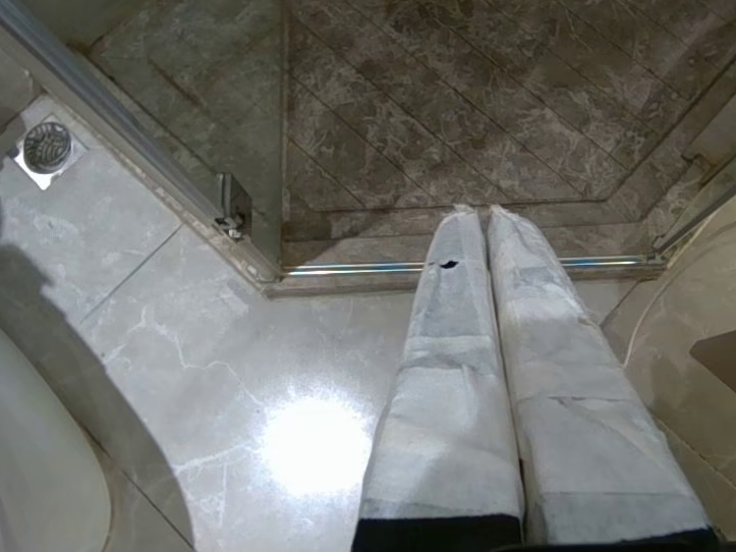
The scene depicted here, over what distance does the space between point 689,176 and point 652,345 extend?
0.888ft

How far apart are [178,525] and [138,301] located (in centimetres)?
33.8

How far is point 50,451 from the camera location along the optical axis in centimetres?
90.6

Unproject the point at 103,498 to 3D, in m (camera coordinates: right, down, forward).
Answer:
(-0.369, 0.312, 0.978)

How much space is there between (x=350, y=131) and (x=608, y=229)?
0.439m

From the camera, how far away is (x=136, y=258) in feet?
3.582

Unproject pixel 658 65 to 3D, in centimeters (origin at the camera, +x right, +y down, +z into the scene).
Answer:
(47.9, -34.7, 105.5)

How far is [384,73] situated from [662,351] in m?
0.637

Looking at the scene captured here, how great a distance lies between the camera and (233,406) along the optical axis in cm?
101.1

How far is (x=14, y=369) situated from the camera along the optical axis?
3.232 feet

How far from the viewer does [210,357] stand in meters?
1.035

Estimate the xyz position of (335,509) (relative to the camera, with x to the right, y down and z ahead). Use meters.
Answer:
(-0.044, 0.330, 0.957)

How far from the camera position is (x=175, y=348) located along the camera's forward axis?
1.044 meters

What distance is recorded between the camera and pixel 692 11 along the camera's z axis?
3.519ft

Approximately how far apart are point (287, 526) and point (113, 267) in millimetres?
484

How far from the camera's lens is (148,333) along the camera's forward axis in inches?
41.55

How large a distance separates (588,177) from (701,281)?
25.0 centimetres

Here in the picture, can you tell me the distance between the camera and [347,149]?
1.082 metres
